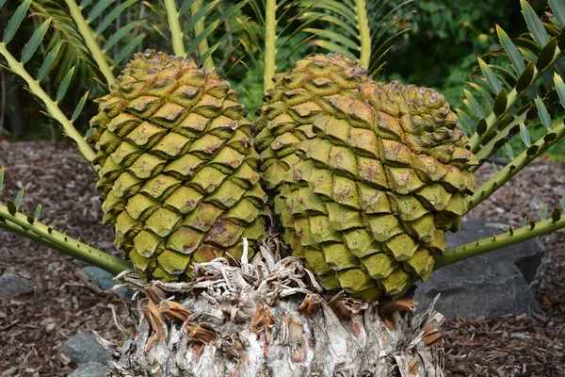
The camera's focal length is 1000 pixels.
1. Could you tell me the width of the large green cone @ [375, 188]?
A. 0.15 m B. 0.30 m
B
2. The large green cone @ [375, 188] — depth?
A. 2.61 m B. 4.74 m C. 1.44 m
C
